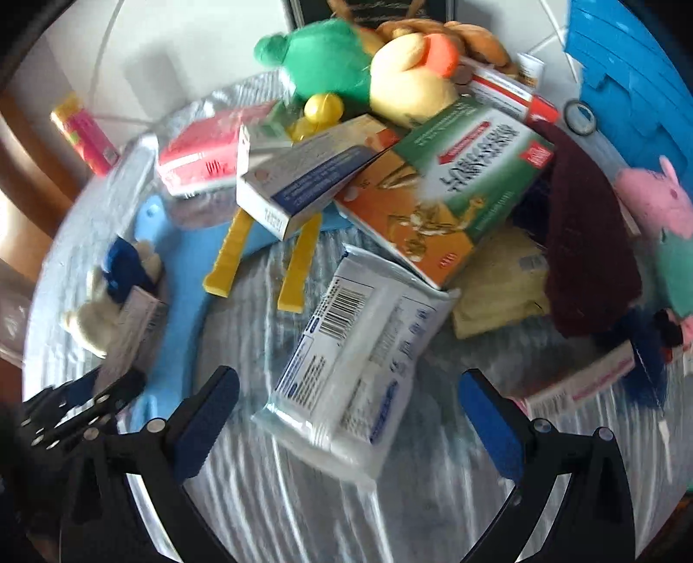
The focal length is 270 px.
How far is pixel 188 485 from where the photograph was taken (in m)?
0.119

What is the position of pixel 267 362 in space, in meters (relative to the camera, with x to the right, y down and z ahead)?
(-0.046, 0.041, 0.149)

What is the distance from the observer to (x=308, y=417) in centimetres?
11.8

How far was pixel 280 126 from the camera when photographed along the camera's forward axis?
0.154 m

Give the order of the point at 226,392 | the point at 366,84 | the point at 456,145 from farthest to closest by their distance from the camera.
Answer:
the point at 366,84 → the point at 456,145 → the point at 226,392

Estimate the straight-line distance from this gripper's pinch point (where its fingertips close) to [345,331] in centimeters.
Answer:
1.8

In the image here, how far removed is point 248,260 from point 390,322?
10.9 cm

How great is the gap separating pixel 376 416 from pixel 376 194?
0.391 feet

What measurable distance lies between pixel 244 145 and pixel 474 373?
0.182 m

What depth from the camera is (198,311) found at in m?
0.158

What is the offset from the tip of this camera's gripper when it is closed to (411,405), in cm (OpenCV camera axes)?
(3.3, 2.3, 0.1)

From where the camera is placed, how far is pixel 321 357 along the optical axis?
12.9 cm

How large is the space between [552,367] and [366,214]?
0.148 m

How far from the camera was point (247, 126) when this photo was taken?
5.76 inches

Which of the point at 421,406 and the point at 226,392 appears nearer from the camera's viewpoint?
the point at 226,392

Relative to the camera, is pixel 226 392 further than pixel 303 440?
No

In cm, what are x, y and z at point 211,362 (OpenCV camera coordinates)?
(-8.7, 4.5, 15.3)

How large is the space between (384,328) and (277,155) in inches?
4.41

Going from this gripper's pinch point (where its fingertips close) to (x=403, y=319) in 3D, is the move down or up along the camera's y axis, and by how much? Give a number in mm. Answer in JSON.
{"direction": "up", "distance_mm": 24}

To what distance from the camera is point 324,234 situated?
17.9cm

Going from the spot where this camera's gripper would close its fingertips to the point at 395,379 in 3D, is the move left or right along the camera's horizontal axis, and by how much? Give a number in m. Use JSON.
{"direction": "right", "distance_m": 0.022}

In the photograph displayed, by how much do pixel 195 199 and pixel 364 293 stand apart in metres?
0.194

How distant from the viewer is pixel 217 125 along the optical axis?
0.620 ft

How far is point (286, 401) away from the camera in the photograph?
0.127 metres

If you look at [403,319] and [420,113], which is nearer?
[403,319]

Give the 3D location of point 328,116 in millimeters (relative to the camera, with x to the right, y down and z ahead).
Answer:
(-14, -145, 184)

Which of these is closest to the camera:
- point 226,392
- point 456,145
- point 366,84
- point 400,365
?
point 226,392
